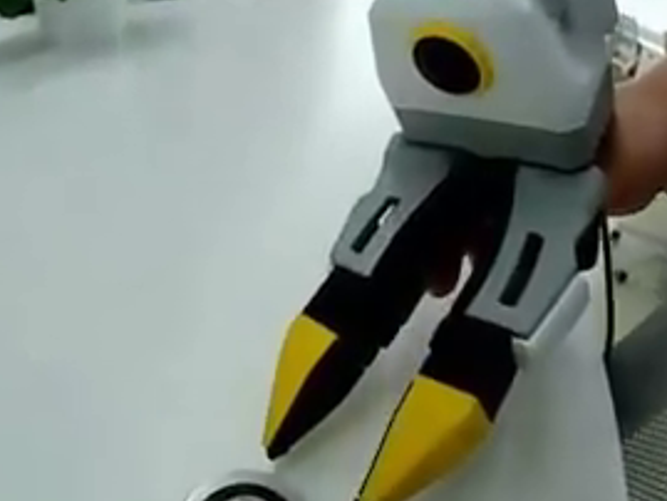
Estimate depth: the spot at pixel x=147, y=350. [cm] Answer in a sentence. The spot at pixel x=147, y=350 appears at a camera distance of 21.1 cm.
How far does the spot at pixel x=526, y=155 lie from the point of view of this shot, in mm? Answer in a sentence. Seen from the camera, the spot at pixel x=526, y=155 lies at a depth of 167 mm.
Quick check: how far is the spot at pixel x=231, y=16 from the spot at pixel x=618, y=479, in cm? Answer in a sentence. The actual distance between the spot at pixel x=231, y=16 and the spot at pixel x=618, y=479 is close to 93.1 cm.
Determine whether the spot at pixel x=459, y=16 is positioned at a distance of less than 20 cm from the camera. yes
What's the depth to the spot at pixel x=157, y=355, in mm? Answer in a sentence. The z-distance from the camera to the spot at pixel x=157, y=355 is 210 mm.
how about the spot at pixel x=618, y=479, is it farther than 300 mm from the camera no
